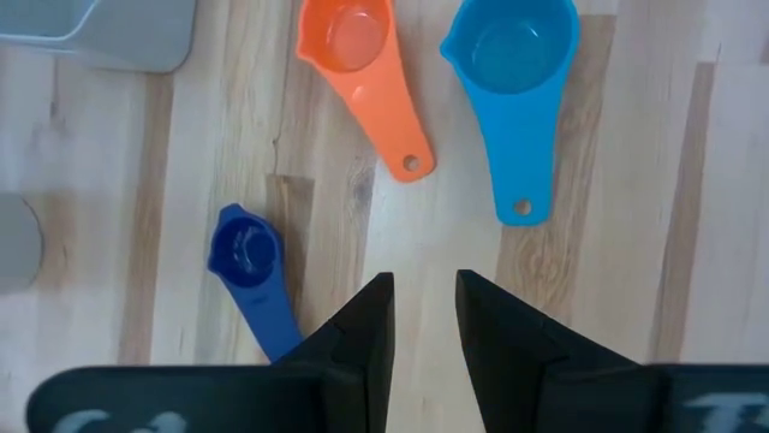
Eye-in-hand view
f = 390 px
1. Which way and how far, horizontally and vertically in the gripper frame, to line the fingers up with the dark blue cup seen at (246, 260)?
0.113 m to the left, then 0.068 m down
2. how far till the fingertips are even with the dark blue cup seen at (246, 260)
approx. 0.158 m
